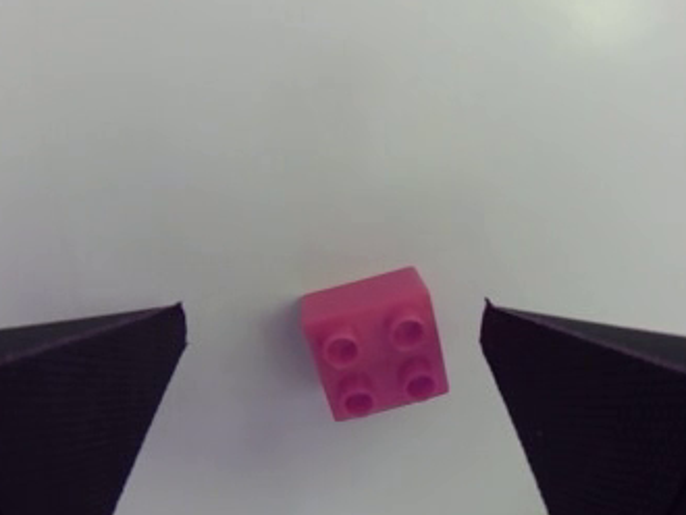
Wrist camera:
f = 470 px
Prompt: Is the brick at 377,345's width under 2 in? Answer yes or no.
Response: yes

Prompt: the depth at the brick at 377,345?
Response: 11.0 cm

